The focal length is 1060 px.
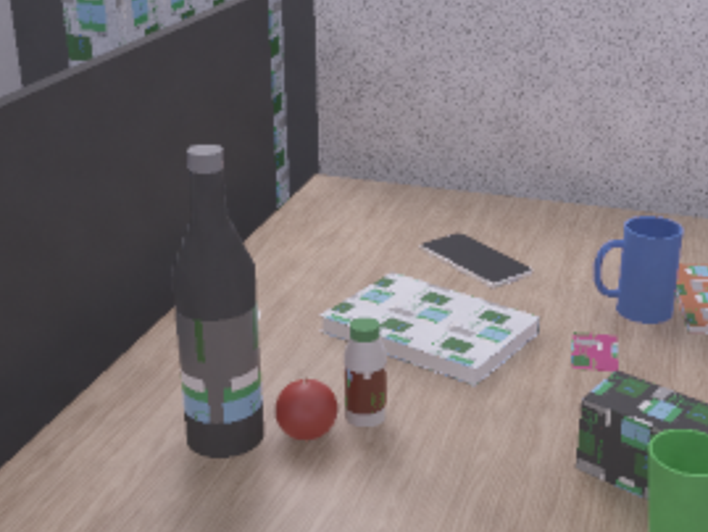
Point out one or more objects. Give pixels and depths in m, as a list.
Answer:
- bottle (364, 375): 1.064 m
- phone (475, 259): 1.438 m

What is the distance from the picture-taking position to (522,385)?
115.4 centimetres

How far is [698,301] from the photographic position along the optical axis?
4.275 ft

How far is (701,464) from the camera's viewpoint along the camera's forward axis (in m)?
0.895

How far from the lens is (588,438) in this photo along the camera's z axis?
3.247 feet

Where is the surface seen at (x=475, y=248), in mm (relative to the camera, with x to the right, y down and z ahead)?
(170, -24, 1470)

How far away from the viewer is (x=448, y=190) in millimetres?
1698

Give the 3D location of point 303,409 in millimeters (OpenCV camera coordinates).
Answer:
(-47, 139, 1039)

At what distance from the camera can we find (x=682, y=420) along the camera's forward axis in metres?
0.941

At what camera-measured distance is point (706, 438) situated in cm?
88.6

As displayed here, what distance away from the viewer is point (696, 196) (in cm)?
162.1
